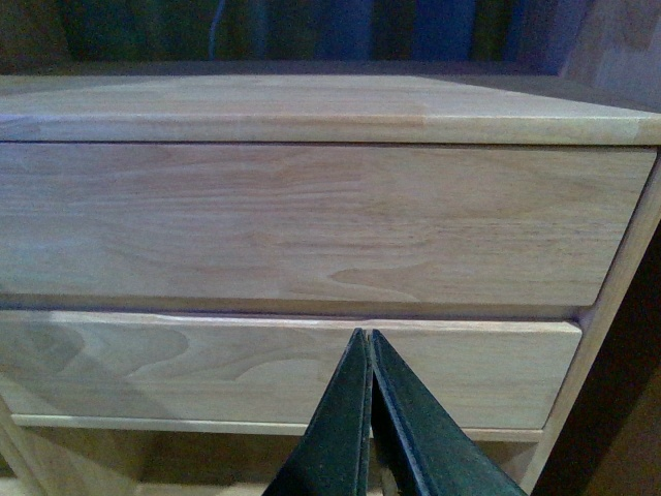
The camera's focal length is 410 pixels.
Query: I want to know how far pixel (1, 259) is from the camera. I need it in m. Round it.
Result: approximately 0.34 m
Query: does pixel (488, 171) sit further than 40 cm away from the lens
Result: no
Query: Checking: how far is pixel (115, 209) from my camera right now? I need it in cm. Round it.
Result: approximately 31 cm
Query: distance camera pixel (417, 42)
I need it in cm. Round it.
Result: approximately 62 cm
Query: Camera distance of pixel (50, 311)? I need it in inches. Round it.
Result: approximately 15 in
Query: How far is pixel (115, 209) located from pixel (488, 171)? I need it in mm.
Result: approximately 273 mm
